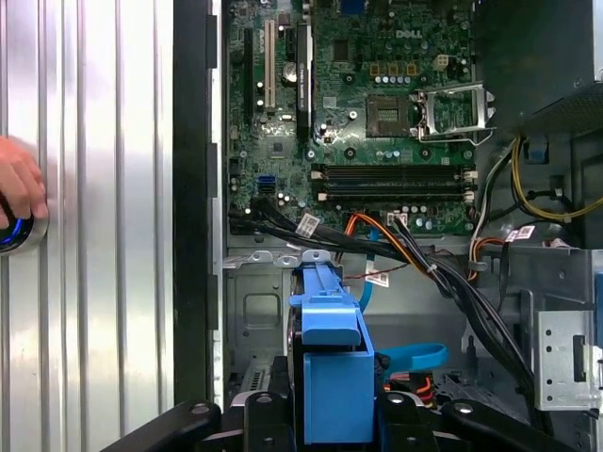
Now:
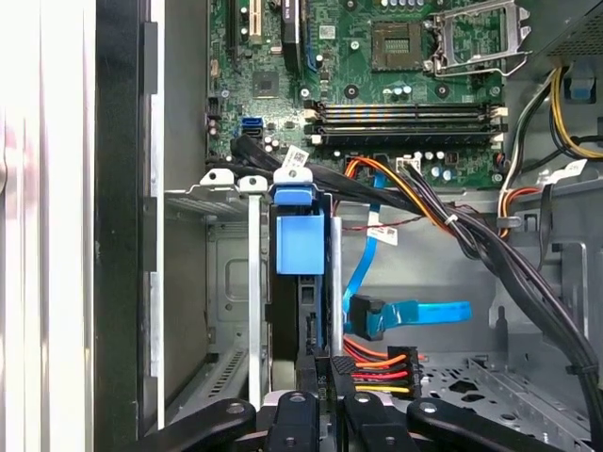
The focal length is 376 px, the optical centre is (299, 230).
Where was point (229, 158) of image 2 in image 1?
[248, 211]
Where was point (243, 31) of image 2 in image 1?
[259, 103]
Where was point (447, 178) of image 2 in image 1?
[428, 227]
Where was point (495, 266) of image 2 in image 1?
[464, 307]
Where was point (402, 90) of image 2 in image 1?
[392, 153]
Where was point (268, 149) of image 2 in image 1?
[281, 203]
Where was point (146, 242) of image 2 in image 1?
[210, 308]
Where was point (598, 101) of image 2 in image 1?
[551, 161]
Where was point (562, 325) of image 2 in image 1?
[512, 357]
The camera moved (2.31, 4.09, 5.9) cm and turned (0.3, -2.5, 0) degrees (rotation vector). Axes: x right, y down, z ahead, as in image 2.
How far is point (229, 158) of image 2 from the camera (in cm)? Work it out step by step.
Same point in image 1: (248, 211)
Lens distortion: small
Corrected for the turn = (248, 211) rotated by (-0.3, 2.5, 0) degrees = (265, 213)
Disparity in y = 213 - 158 = 55 px
Pixels from centre = 213 - 230 = -17 px
Depth = (focal length × move down - pixels from centre × move ahead) / disparity = (376 × 4.09 - (-17) × 5.9) / 55 = (1537.84 - (-100.3)) / 55 = 1638.14 / 55 = 29.8 cm
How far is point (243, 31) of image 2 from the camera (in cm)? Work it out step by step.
Same point in image 1: (259, 103)
Lens distortion: small
Corrected for the turn = (259, 103) rotated by (-0.3, 2.5, 0) degrees = (276, 106)
Disparity in y = 106 - 31 = 75 px
Pixels from centre = 106 - 230 = -124 px
Depth = (focal length × move down - pixels from centre × move ahead) / disparity = (376 × 4.09 - (-124) × 5.9) / 75 = (1537.84 - (-731.6)) / 75 = 2269.44 / 75 = 30.3 cm
